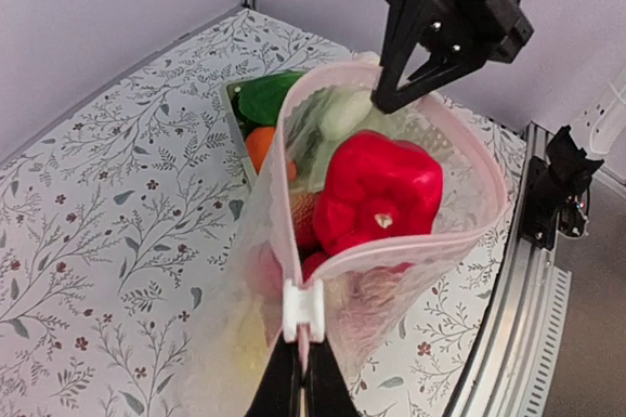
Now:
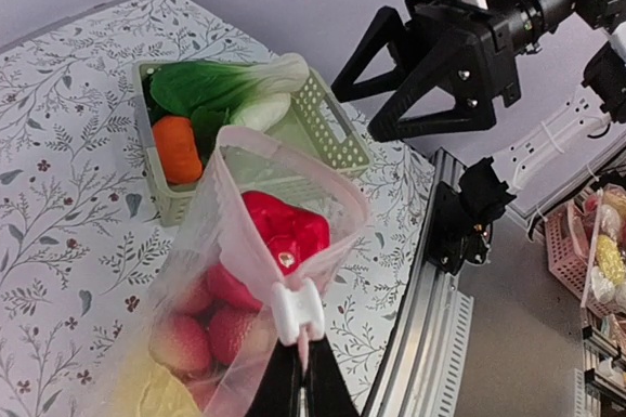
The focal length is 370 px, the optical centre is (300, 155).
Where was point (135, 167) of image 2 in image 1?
[235, 176]
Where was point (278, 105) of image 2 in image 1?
[362, 102]
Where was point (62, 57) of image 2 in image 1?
[157, 88]
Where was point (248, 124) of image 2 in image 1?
[335, 124]
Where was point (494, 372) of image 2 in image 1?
[593, 348]
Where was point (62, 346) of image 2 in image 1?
[175, 336]
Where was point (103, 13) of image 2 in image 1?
[188, 42]
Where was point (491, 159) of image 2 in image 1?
[568, 127]
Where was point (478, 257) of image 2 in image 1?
[575, 230]
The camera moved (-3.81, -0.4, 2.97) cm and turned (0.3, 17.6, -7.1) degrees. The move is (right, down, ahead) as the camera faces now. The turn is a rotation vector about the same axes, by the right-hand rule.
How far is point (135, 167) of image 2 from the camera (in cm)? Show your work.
Match in image 1: (235, 176)
Lens distortion: too large to triangulate
Estimated depth ≈ 43.1 cm
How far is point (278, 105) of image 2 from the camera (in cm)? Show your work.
Match in image 1: (362, 102)
Lens distortion: small
With the camera's turn undone = (362, 102) rotated by (-0.3, -17.6, 7.1) degrees = (254, 105)
Parallax in x = 254 - 278 = -24 px
Pixels from centre = 254 - 300 = -46 px
Depth = (focal length × move right - pixels from centre × move ahead) / parallax = (370 × (-3.81) - (-46) × 2.97) / (-24) = (-1409.7 - (-136.62)) / (-24) = -1273.08 / (-24) = 53.0 cm
